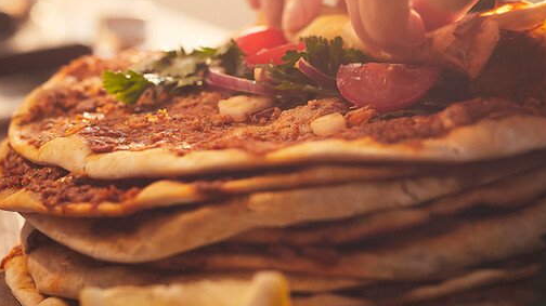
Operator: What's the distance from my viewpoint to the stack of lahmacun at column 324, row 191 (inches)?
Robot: 15.7 inches
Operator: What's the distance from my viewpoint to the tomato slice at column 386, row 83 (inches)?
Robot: 17.8 inches
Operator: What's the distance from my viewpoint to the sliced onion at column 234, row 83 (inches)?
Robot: 19.8 inches
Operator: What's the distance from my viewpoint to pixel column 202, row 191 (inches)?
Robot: 16.0 inches
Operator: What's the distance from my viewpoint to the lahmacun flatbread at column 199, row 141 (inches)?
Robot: 17.5 inches
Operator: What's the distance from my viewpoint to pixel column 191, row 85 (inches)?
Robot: 20.7 inches
